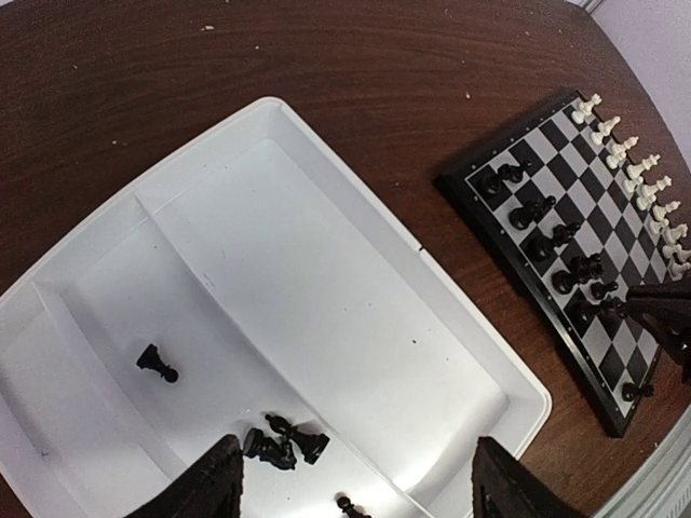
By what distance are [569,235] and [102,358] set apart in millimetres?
344

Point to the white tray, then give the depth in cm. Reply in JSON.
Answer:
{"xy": [324, 248], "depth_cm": 22.9}

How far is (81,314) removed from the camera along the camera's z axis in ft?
0.582

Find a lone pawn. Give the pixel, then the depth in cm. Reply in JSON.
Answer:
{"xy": [159, 363], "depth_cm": 17.7}

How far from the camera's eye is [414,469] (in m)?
0.204

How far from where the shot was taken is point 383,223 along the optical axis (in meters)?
0.210

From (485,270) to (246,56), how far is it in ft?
0.858

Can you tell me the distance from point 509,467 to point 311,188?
8.11 inches

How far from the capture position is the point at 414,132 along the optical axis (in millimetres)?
281

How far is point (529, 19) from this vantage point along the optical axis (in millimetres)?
416

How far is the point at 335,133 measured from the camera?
0.260 meters

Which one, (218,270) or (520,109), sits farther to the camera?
(520,109)

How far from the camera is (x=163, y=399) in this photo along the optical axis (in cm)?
17.9

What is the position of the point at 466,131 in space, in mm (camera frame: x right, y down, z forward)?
(100, -123, 297)

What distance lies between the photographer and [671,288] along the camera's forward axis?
8.45 inches

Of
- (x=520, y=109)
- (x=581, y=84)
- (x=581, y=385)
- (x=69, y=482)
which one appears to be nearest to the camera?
(x=69, y=482)

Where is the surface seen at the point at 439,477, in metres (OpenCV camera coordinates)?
(0.055, 0.135, 0.206)

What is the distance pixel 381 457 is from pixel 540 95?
40.3 cm

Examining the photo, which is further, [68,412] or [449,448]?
[449,448]
